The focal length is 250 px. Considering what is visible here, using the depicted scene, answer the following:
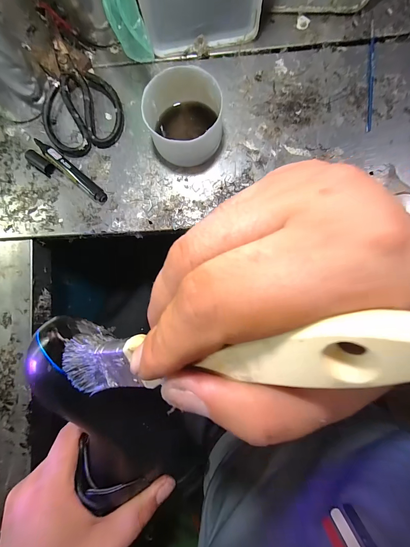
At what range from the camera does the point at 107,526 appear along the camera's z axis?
179 millimetres

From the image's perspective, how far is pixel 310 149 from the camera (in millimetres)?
334

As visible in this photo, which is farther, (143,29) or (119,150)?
(119,150)

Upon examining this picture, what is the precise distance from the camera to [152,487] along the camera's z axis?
0.201 metres

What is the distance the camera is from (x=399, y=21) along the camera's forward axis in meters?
0.341

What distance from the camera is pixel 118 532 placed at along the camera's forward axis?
0.588 ft

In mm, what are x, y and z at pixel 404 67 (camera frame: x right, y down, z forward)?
(265, -273, 333)

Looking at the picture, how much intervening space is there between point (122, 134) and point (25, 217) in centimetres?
17.6

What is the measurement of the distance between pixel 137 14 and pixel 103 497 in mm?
432

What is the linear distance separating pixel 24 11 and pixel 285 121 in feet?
1.377

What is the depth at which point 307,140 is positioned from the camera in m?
0.335

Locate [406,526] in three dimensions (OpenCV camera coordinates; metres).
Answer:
(0.148, 0.185, 0.184)

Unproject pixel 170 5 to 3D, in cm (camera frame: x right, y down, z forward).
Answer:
(-4.7, -36.4, 34.2)

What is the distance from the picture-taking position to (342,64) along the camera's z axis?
34.0cm

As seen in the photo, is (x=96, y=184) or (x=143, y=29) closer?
(x=143, y=29)

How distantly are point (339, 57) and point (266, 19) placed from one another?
115 millimetres

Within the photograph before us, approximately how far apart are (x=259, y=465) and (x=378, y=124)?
1.510ft

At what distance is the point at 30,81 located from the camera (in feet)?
1.090

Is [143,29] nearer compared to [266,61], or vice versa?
[143,29]

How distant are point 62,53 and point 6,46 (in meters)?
0.064

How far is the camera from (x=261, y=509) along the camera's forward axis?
253 millimetres
